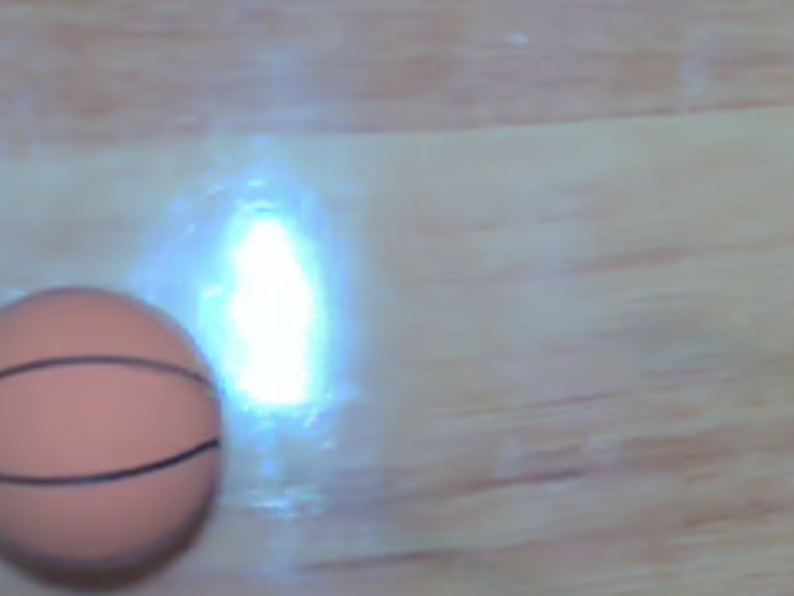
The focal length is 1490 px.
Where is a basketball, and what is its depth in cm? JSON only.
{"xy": [81, 418], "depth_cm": 28.9}
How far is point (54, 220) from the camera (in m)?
0.35
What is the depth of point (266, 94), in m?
0.35
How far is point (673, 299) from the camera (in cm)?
35.1
